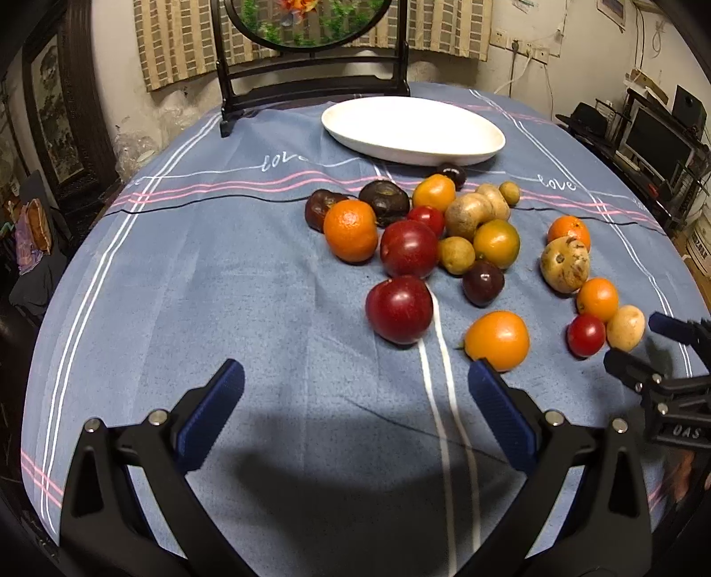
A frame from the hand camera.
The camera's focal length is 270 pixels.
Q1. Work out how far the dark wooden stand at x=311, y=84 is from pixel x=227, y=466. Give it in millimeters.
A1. 574mm

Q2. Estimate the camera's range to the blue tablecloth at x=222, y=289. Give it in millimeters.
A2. 186mm

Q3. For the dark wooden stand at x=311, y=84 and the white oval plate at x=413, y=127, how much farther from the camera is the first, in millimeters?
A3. 55mm

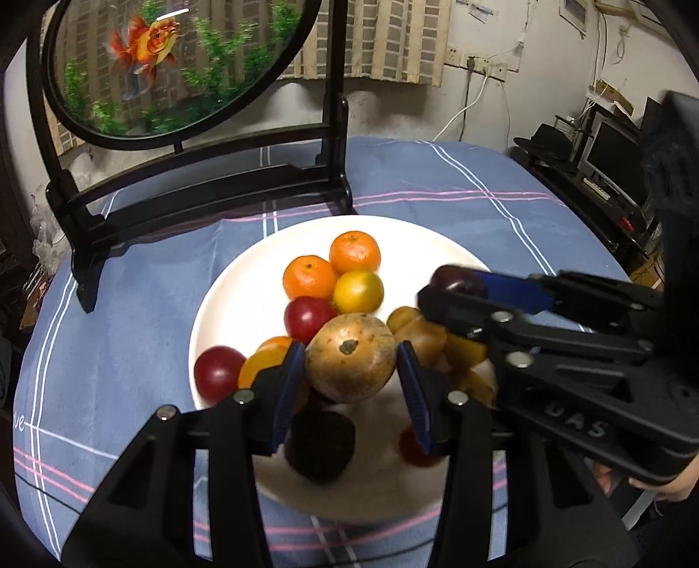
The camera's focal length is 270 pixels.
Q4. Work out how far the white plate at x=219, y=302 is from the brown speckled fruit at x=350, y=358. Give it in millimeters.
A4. 132mm

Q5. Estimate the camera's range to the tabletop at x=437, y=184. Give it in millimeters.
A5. 361mm

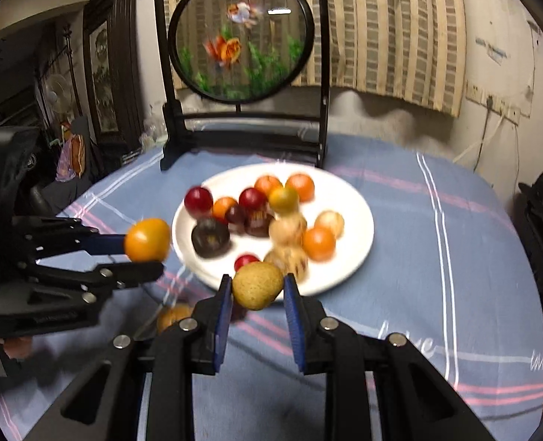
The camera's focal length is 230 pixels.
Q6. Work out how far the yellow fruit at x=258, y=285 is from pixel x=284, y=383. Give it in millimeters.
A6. 120mm

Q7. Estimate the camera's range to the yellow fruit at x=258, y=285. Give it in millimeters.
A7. 110mm

